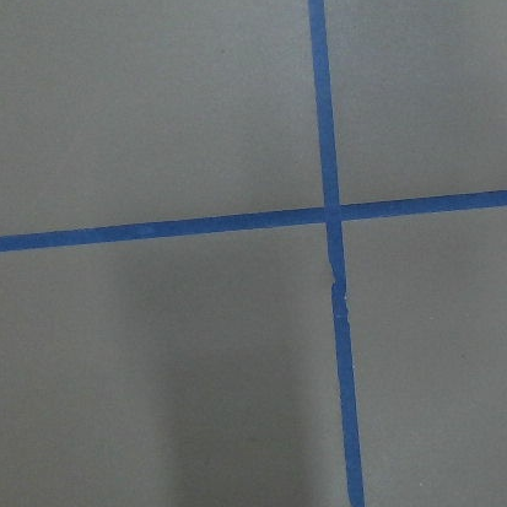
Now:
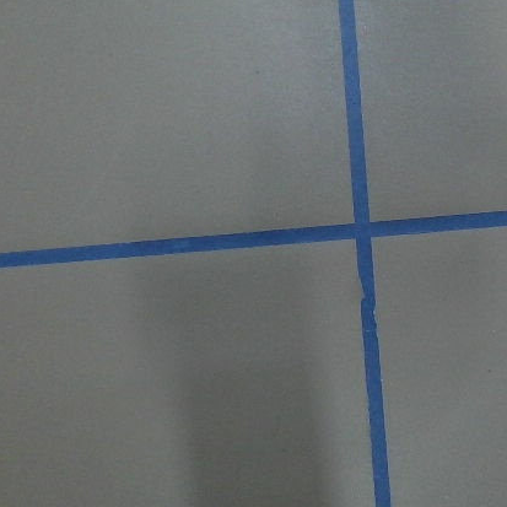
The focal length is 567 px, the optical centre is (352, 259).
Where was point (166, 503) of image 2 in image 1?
[135, 494]
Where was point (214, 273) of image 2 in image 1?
[181, 258]
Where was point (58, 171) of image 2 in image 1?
[19, 155]
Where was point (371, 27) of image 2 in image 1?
[340, 3]
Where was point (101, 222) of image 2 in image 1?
[64, 208]
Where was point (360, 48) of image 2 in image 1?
[329, 25]
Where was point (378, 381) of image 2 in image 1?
[350, 367]
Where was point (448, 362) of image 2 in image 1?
[421, 348]
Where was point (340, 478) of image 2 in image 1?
[312, 466]
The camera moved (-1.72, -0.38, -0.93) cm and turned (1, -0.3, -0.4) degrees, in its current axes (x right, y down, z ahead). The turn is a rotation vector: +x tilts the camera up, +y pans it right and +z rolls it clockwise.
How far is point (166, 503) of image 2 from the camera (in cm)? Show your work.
In image 1: (135, 494)
Lens distortion: small
Corrected for the turn = (135, 494) rotated by (-1, 0.3, 0.4) degrees = (135, 504)
Parallax in x = 135 - 166 = -31 px
Pixels from centre = 135 - 352 = -217 px
Depth = (focal length * move right - pixels from centre * move ahead) / parallax = (567 * (-1.72) - (-217) * (-0.93)) / (-31) = (-975.24 - 201.81) / (-31) = -1177.05 / (-31) = 38.0 cm
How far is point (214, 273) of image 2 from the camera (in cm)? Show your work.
In image 1: (181, 258)
Lens distortion: small
Corrected for the turn = (181, 258) rotated by (-1, 0.3, 0.4) degrees = (184, 267)
Parallax in x = 184 - 214 = -30 px
Pixels from centre = 184 - 352 = -168 px
Depth = (focal length * move right - pixels from centre * move ahead) / parallax = (567 * (-1.72) - (-168) * (-0.93)) / (-30) = (-975.24 - 156.24) / (-30) = -1131.48 / (-30) = 37.7 cm
